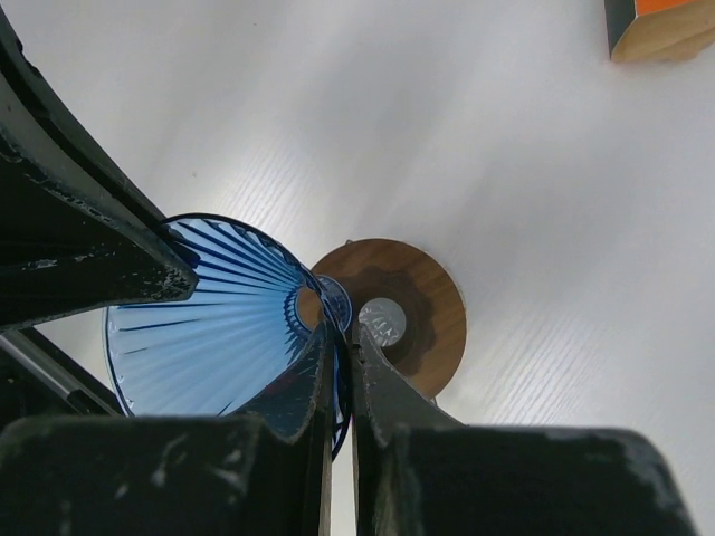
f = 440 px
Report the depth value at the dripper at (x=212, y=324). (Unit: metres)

0.177 m

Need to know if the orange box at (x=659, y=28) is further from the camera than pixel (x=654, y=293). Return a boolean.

False

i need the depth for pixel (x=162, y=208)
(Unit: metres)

0.392 m

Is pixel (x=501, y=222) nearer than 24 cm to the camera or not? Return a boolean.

False

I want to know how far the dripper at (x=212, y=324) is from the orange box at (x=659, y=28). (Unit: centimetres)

30.9 cm

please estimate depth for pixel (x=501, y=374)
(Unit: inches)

13.2 in

